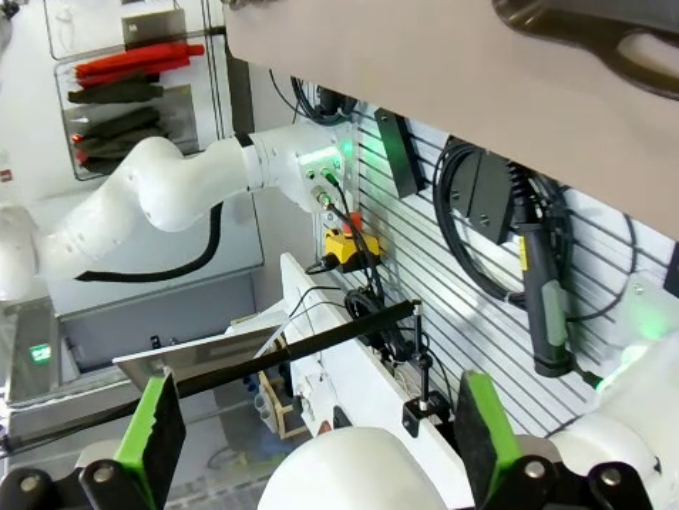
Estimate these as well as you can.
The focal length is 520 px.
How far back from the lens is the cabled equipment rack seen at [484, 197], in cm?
63.1cm.
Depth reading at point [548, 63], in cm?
32.2cm.
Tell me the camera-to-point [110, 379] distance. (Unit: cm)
375.1cm.
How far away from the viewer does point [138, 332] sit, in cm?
460.5cm.
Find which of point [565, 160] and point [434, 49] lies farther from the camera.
Point [434, 49].
